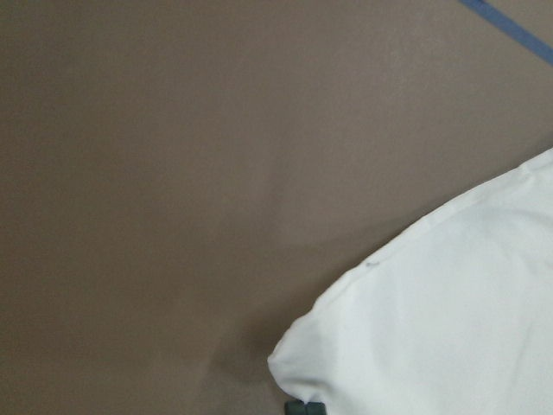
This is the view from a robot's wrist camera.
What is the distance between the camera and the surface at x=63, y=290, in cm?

~15.3 cm

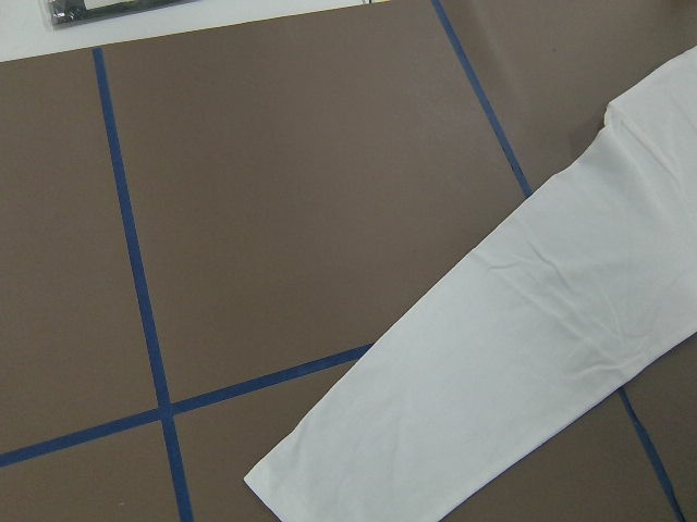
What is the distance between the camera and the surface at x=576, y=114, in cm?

~58.9 cm

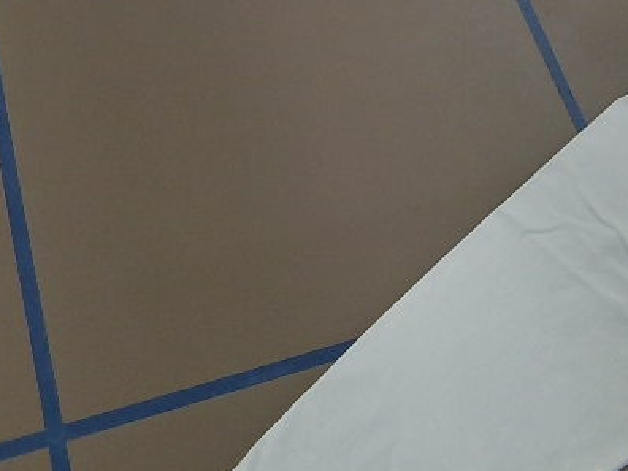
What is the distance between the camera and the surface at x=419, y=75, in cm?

~54.7 cm

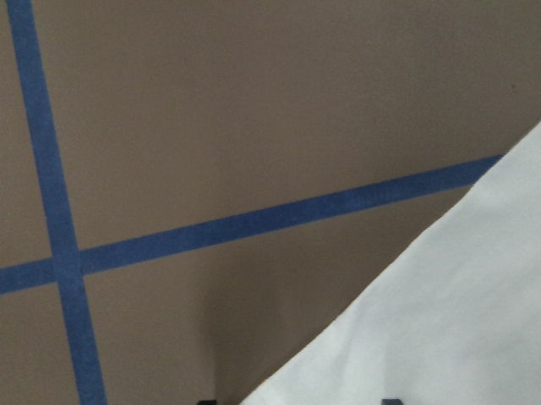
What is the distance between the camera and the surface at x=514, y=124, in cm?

~17.7 cm

